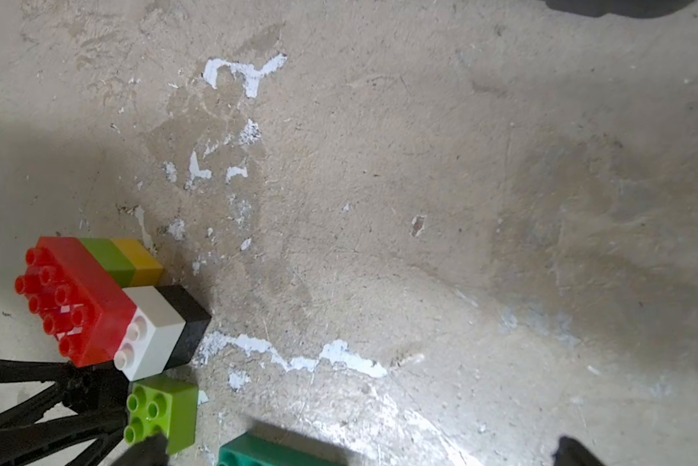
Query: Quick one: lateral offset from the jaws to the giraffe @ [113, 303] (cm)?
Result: Best guess: 11.9 cm to the left.
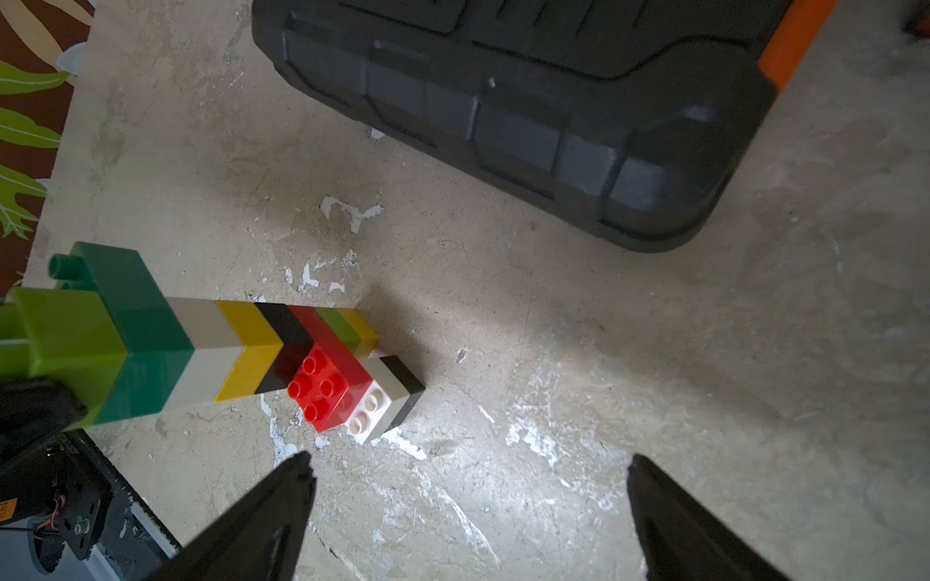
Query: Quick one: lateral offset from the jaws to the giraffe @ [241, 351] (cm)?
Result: Best guess: 9.6 cm to the left.
